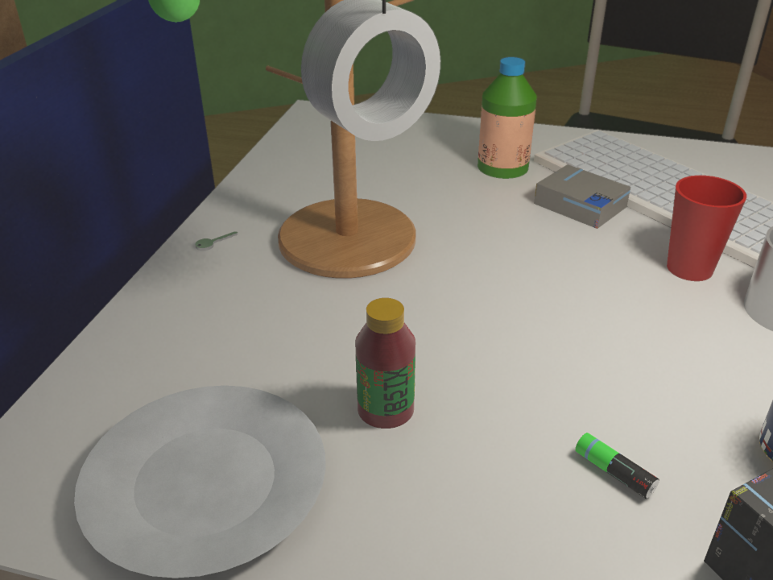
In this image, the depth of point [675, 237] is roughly 31.8 inches.
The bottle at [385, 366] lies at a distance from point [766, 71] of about 144.5 inches.
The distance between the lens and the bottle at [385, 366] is 24.0 inches.
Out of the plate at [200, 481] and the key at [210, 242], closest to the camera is the plate.
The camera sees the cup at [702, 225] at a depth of 30.6 inches.
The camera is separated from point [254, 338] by 29.5 inches.
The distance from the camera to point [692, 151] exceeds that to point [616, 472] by 19.1 inches.
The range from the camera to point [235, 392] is 26.3 inches.
